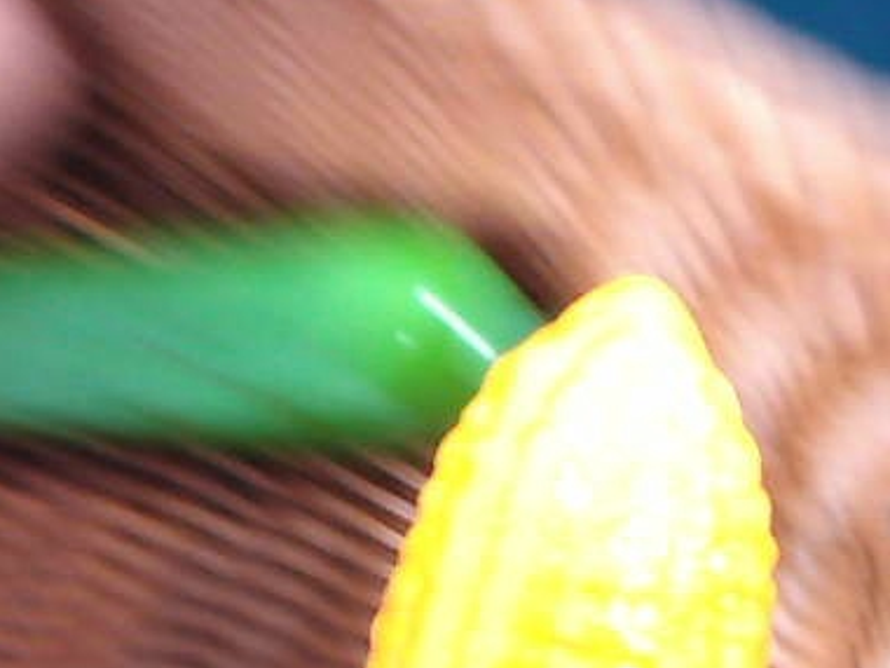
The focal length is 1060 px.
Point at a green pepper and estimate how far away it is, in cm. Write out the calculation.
Pixel: (338, 326)
Opposite edges: (156, 230), (156, 441)
Apparent size = 441 − 230 = 211 px
Physical size ≈ 3.1 cm
Depth = focal length × physical size ÷ apparent size = 1060 × 3.1 ÷ 211 = 15.6 cm
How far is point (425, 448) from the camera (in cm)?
16.3
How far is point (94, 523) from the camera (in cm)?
18.4
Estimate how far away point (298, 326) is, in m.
0.145
